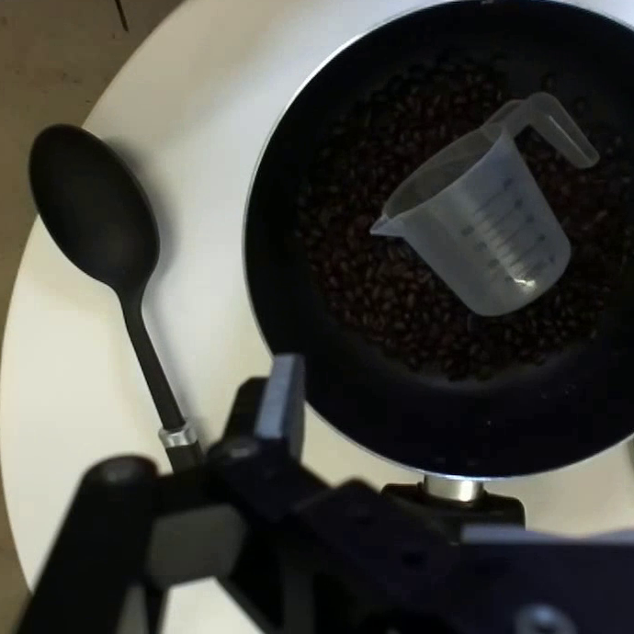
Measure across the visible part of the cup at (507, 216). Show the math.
True size ≈ 10.3 cm
Edges: (447, 146), (559, 277)
Size in the image = √((559 - 447)² + (277 - 146)²) = 172 px
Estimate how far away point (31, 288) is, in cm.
46.7
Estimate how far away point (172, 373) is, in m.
0.477
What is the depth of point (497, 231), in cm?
35.7
